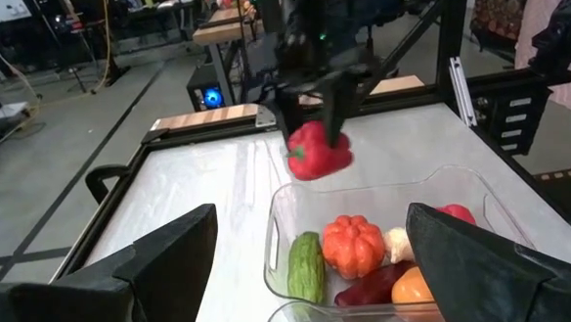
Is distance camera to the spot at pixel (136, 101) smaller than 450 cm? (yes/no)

Yes.

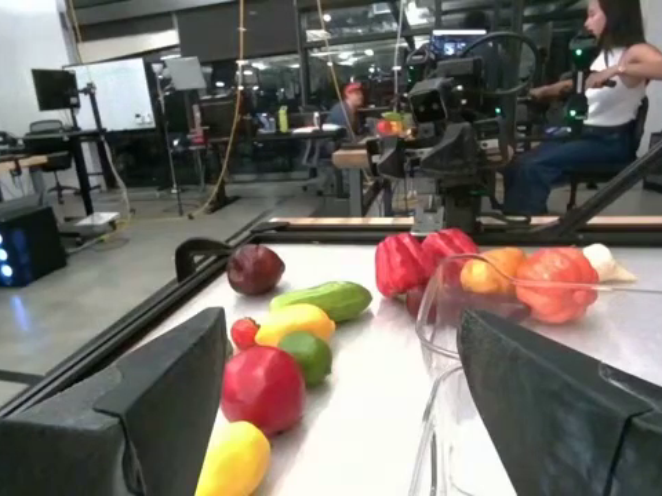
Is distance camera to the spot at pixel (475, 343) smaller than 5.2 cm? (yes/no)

No.

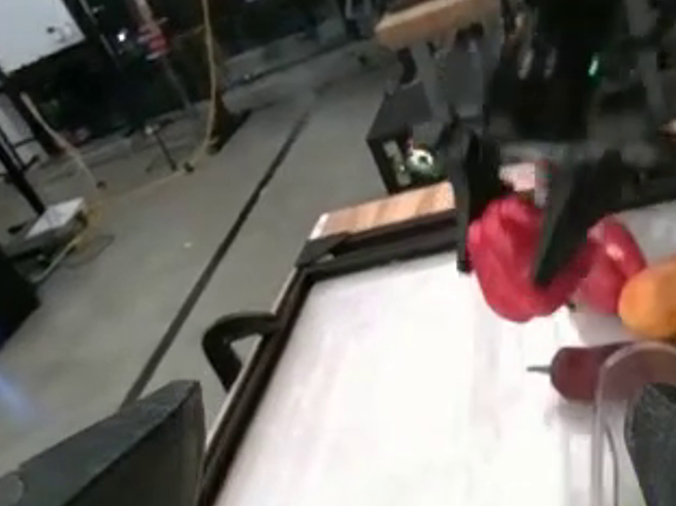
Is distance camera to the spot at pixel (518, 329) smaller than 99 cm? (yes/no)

Yes.

